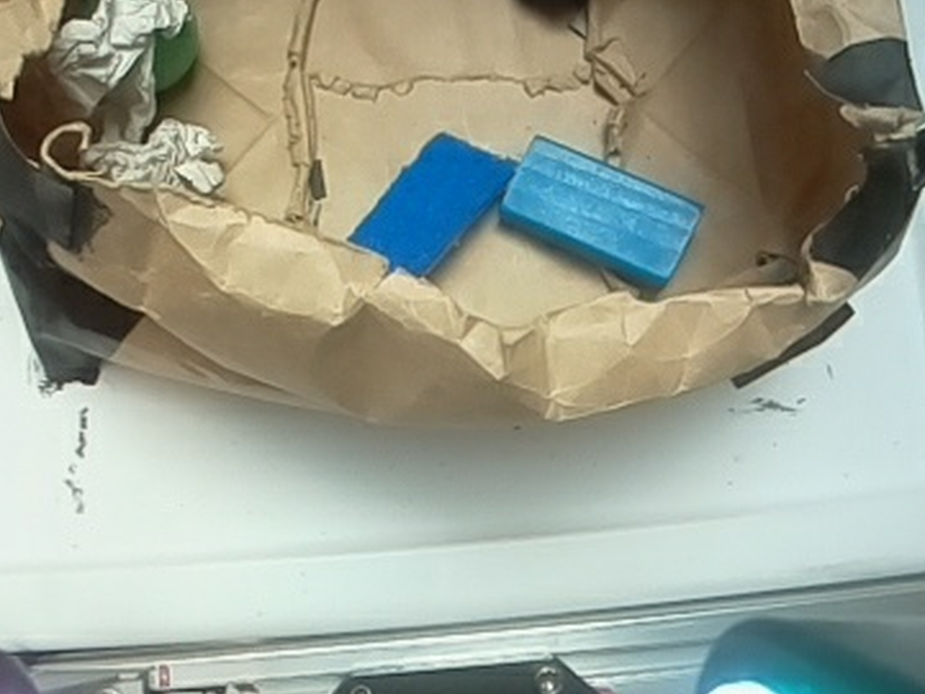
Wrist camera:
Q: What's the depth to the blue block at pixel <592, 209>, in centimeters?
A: 28.1 cm
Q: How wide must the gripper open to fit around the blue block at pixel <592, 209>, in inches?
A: 1.2 in
